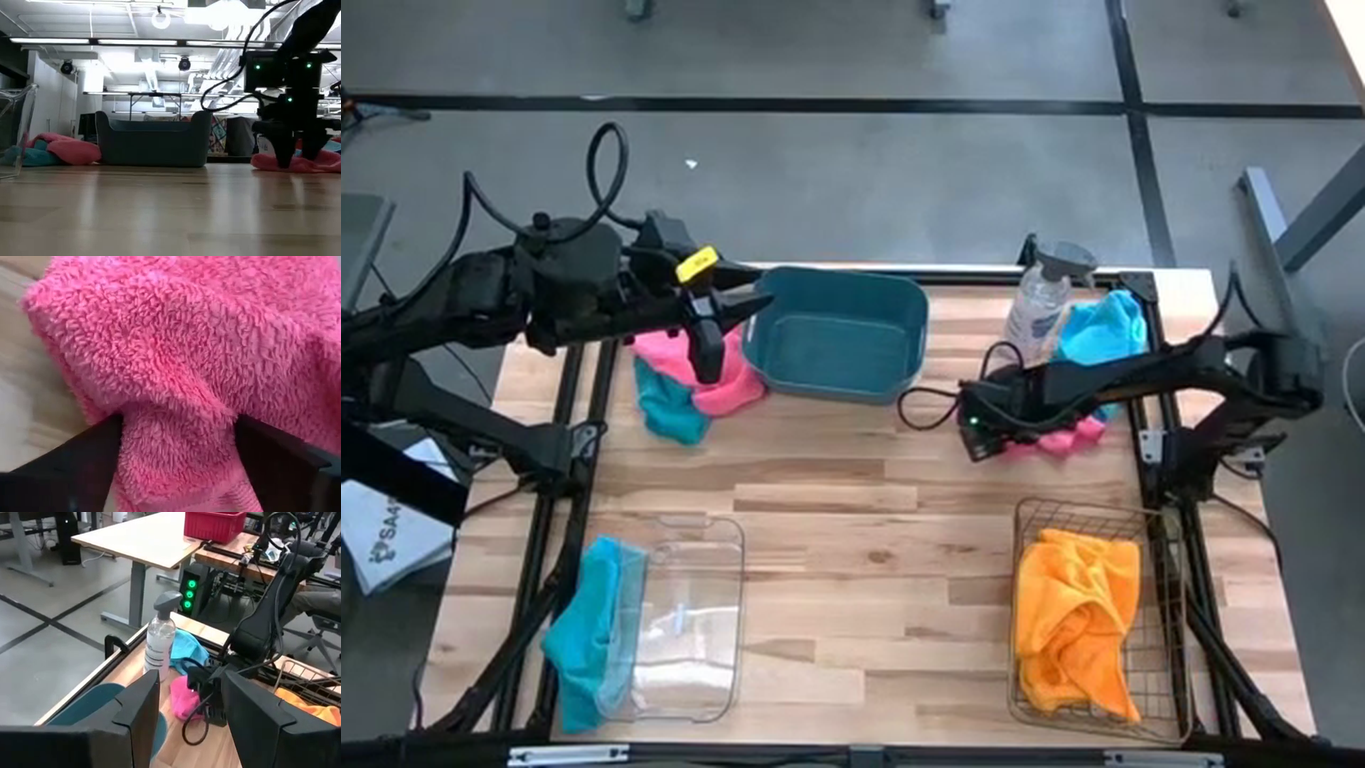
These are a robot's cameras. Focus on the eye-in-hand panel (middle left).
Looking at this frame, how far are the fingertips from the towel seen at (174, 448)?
0.7 inches
